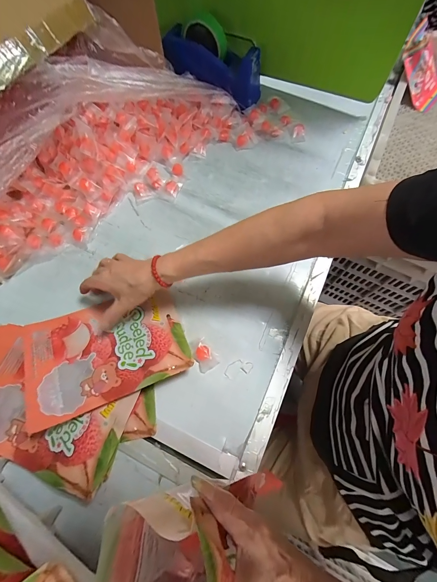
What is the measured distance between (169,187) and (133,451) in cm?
44.7

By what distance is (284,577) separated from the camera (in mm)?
201

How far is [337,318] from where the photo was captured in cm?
49.7

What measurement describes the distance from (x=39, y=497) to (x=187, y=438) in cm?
20.3

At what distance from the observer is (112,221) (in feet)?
1.60

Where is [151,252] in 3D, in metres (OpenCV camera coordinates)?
(-0.120, -0.068, 0.463)

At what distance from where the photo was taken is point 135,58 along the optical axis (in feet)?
1.62

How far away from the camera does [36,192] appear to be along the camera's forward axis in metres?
0.47

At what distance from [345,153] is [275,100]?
21.2 cm

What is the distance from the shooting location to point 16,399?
0.36 metres

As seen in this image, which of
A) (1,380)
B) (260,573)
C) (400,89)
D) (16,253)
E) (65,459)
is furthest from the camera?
(400,89)

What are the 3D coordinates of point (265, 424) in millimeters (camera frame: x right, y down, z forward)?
(65, 183, 357)

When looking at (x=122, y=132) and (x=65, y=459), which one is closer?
(x=65, y=459)

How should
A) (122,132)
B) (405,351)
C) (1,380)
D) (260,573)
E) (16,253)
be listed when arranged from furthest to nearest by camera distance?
(122,132), (16,253), (1,380), (405,351), (260,573)

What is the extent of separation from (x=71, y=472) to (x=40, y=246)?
0.36 m

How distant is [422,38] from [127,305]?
96.0cm

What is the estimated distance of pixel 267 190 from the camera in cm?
51.2

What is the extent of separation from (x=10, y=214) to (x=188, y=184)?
1.027ft

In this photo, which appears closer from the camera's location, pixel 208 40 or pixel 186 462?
pixel 186 462

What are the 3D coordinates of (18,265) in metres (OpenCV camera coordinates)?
(-0.339, -0.043, 0.439)

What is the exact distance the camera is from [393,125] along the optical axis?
2.059ft

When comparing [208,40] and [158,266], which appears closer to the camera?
[158,266]

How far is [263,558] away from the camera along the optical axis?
19.7 centimetres
